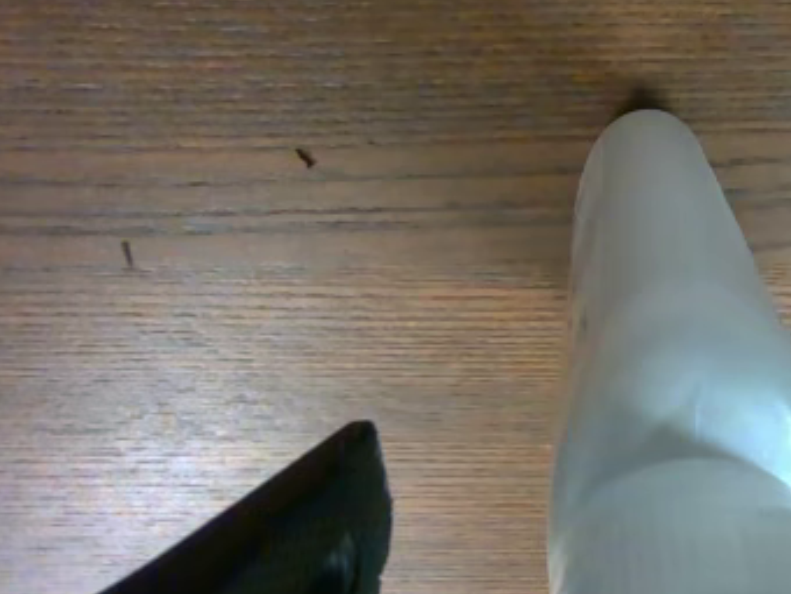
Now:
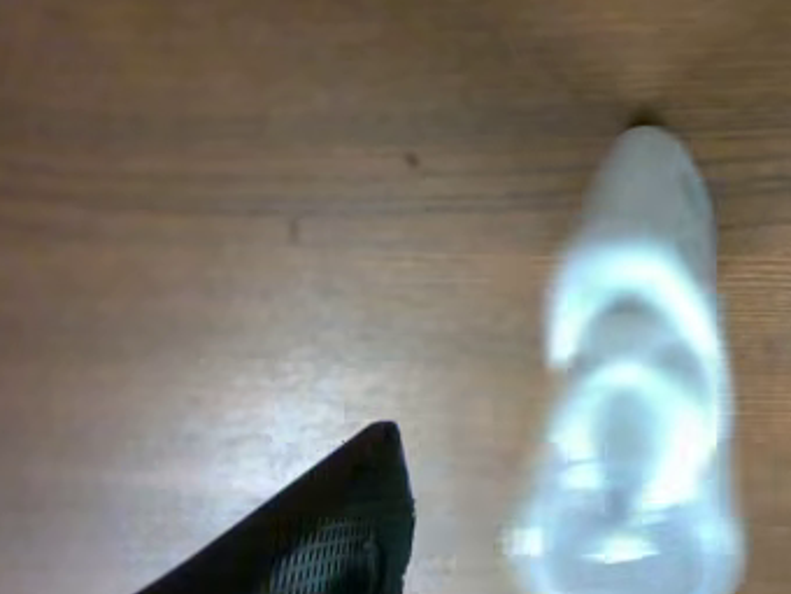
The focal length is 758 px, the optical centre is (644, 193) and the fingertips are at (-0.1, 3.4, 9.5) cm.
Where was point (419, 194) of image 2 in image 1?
[316, 205]
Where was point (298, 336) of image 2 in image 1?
[140, 403]
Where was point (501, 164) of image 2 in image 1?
[436, 163]
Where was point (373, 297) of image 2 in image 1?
[252, 346]
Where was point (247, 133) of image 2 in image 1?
[45, 117]
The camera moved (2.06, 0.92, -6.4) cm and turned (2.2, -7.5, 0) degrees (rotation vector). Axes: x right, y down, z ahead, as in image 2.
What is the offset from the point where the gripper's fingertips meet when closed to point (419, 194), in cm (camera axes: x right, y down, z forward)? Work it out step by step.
Same point in image 1: (316, 205)
Lens distortion: small
Without the rotation = (316, 205) rotated by (-2.2, 7.5, 0) degrees = (428, 233)
Disparity in y = 233 - 194 = 39 px
Pixels from centre = 233 - 193 = 40 px
Depth = (focal length * move down - pixels from centre * move ahead) / disparity = (758 * 0.92 - 40 * (-6.4)) / 39 = (697.36 - (-256)) / 39 = 953.36 / 39 = 24.4 cm
Right of the camera = (x - centre x) * depth / focal length = (419 - 644) * 24.4 / 758 = -7.2 cm
Down from the camera = (y - centre y) * depth / focal length = (194 - 193) * 24.4 / 758 = 0.0 cm
From the fingertips = (right, down, depth) - fingertips = (-7.2, 0.0, 24.4) - (-0.1, 3.4, 9.5) = (-7.1, -3.4, 14.9) cm
Between the fingers? no
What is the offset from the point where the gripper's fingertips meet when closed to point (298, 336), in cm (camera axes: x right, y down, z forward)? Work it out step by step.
Same point in image 1: (140, 403)
Lens distortion: small
Without the rotation = (140, 403) rotated by (-2.2, 7.5, 0) degrees = (268, 418)
Disparity in y = 418 - 336 = 82 px
Pixels from centre = 418 - 193 = 225 px
Depth = (focal length * move down - pixels from centre * move ahead) / disparity = (758 * 0.92 - 225 * (-6.4)) / 82 = (697.36 - (-1440)) / 82 = 2137.36 / 82 = 26.1 cm
Right of the camera = (x - centre x) * depth / focal length = (298 - 644) * 26.1 / 758 = -11.9 cm
Down from the camera = (y - centre y) * depth / focal length = (336 - 193) * 26.1 / 758 = 4.9 cm
From the fingertips = (right, down, depth) - fingertips = (-11.9, 4.9, 26.1) - (-0.1, 3.4, 9.5) = (-11.8, 1.5, 16.6) cm
Between the fingers? no
